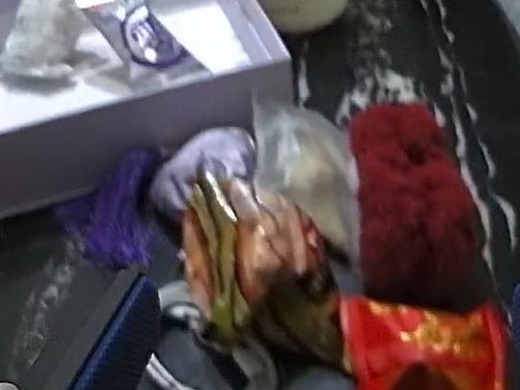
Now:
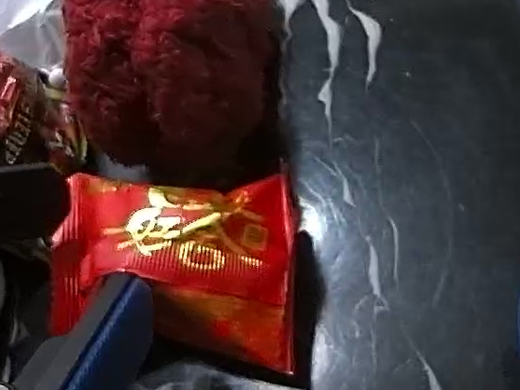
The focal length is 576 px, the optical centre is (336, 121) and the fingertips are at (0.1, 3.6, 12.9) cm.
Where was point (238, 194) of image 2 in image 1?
[470, 316]
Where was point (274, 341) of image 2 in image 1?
out of view
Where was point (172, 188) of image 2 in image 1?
[431, 310]
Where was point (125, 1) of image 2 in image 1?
[418, 196]
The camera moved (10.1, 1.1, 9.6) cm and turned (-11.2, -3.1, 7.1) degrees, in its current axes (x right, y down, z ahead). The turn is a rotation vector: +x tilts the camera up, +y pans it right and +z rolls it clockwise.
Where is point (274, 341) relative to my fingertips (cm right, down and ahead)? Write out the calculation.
Same point in image 1: out of view, so can't triangulate
Depth ≈ 12.5 cm
Right of the camera ≈ -1.4 cm
Down from the camera ≈ 5.1 cm
Offset = (right, down, depth) − fingertips = (-1.4, 5.1, 12.5) − (0.1, 3.6, 12.9) = (-1.5, 1.5, -0.4) cm
If I closed now, would that point be between the fingertips? maybe
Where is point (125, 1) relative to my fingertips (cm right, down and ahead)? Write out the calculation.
Same point in image 1: (418, 196)
Lens distortion: large, but it mostly cancels out here
Corrected for the turn = (418, 196) rotated by (11.2, 3.1, -7.1) degrees = (451, 71)
Parallax in x = 451 − 125 = 326 px
Pixels from centre = 451 − 336 = 115 px
Depth = (focal length × move right − pixels from centre × move ahead) ÷ parallax = (576 × 10.1 − 115 × 9.6) ÷ 326 = (5817.6 − 1104) ÷ 326 = 4713.6 ÷ 326 = 14.5 cm
Right of the camera ≈ -5.7 cm
Down from the camera ≈ -3.2 cm
Offset = (right, down, depth) − fingertips = (-5.7, -3.2, 14.5) − (0.1, 3.6, 12.9) = (-5.8, -6.8, 1.6) cm
If I closed now, would that point be between the fingertips? no
